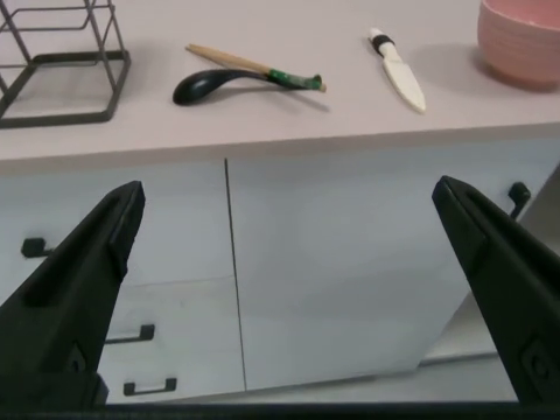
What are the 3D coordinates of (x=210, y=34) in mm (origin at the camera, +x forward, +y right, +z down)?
(560, -102, -257)

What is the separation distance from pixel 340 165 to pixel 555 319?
337 millimetres

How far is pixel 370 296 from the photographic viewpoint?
2.031ft

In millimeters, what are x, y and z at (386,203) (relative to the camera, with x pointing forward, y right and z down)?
(463, 127, -8)

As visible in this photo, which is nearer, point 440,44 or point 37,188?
point 37,188

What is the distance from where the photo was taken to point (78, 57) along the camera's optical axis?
1.563 ft

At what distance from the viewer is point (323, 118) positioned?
38.9cm

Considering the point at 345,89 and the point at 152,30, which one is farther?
the point at 152,30

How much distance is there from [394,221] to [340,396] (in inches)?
24.68

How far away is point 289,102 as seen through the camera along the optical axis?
412 mm

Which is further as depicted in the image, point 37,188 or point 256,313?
point 256,313

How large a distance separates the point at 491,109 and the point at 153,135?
1.143ft

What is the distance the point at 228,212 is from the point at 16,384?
14.75 inches

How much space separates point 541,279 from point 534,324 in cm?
1.2

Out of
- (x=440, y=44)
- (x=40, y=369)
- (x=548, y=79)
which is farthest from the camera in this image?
(x=440, y=44)

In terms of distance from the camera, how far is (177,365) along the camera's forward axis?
70.3 centimetres

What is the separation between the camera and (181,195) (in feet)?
1.333

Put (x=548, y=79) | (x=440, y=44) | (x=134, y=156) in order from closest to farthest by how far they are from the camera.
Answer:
(x=134, y=156) → (x=548, y=79) → (x=440, y=44)

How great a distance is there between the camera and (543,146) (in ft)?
1.427

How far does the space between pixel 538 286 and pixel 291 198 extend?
1.158 feet

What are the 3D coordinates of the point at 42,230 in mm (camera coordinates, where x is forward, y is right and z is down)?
(417, -266, 23)

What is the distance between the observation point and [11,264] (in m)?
0.451

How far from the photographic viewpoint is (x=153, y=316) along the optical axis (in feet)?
1.881
